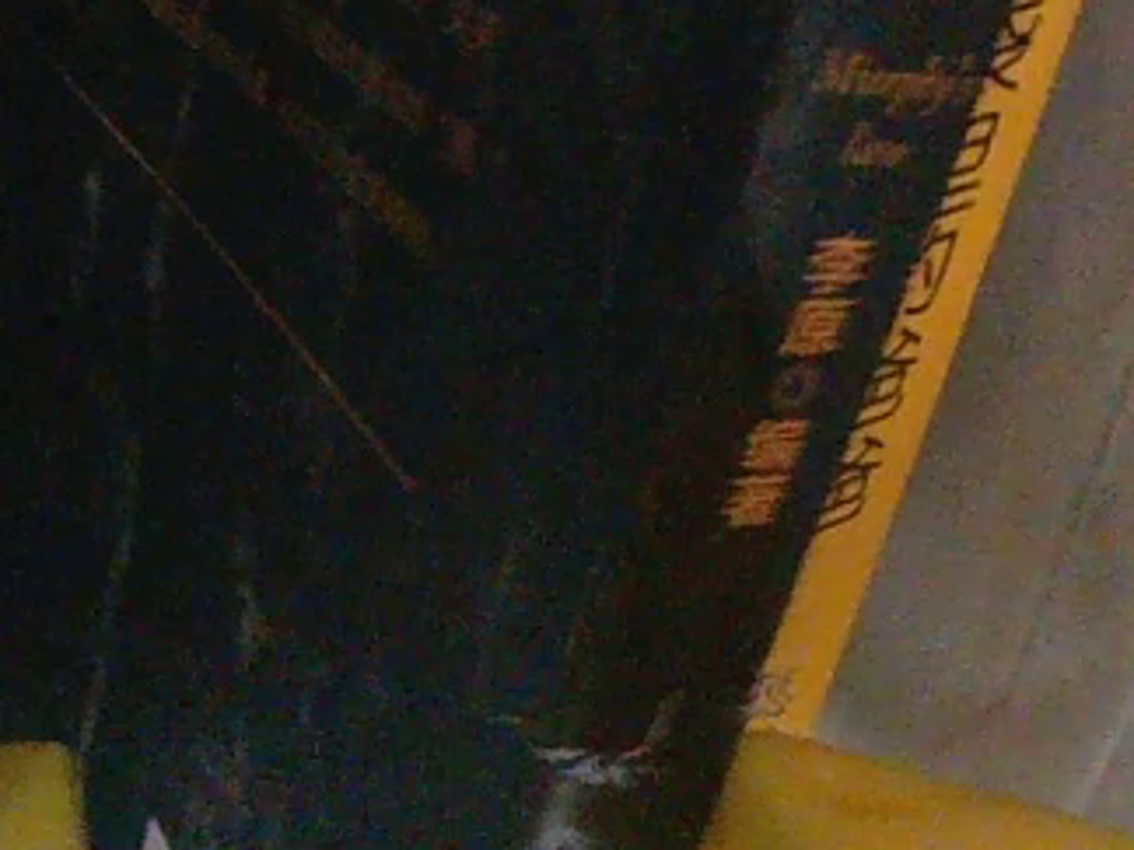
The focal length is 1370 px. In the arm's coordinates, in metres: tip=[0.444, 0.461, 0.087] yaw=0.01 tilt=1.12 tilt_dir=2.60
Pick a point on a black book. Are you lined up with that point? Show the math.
Black book: at (400, 138)
Where the gripper would land if lowered straight down: (423, 791)
Offset right in the picture ≈ 0.002 m
Offset up in the picture ≈ 0.046 m
Picture right, in the arm's axes = (cos(yaw), sin(yaw)) = (cos(0.01), sin(0.01)) = (1.000, 0.010)
Picture up, in the arm's axes = (-sin(yaw), cos(yaw)) = (-0.010, 1.000)
Move = offset right * picture right + offset up * picture up = 0.002 * (1.000, 0.010) + 0.046 * (-0.010, 1.000) = (0.002, 0.046) m
New position = tip + move = (0.444, 0.461) + (0.002, 0.046) = (0.446, 0.507) m
Distance to move = sqrt(0.002^2 + 0.046^2) = 0.046 m
Lined up (within 0.02 m)? 0.046 >= 0.02, so no
